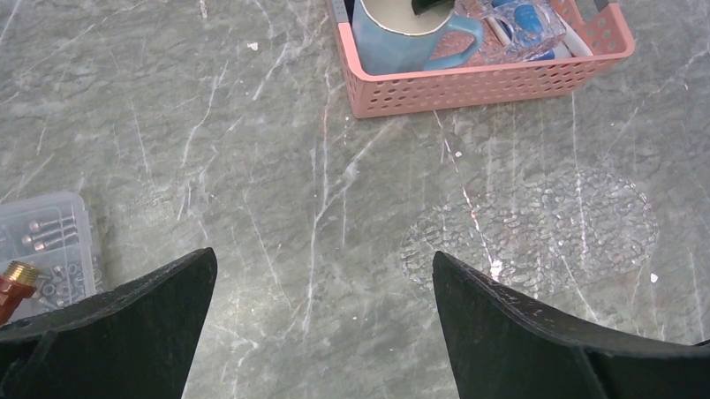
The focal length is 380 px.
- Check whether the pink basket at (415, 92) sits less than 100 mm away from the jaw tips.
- no
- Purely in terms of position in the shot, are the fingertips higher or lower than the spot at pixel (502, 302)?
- higher
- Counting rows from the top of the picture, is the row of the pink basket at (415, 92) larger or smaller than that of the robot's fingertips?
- smaller
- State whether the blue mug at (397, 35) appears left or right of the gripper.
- right
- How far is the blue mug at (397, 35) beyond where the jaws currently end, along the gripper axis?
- 0.231 m
